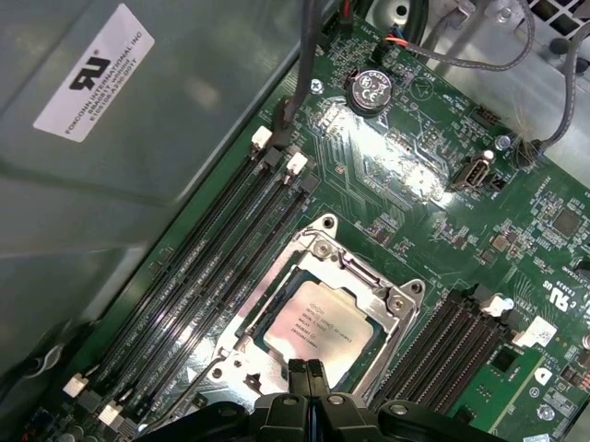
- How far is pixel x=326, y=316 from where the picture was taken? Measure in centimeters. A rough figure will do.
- The depth is 18cm.
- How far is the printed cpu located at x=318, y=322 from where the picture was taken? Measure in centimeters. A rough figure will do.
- The depth is 18cm.
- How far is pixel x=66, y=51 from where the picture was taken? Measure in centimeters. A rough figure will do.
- The depth is 7cm.
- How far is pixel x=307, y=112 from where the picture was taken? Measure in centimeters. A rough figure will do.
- The depth is 19cm.
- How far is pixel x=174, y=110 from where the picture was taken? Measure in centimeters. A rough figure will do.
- The depth is 12cm.
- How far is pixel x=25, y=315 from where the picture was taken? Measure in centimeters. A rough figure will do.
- The depth is 12cm.
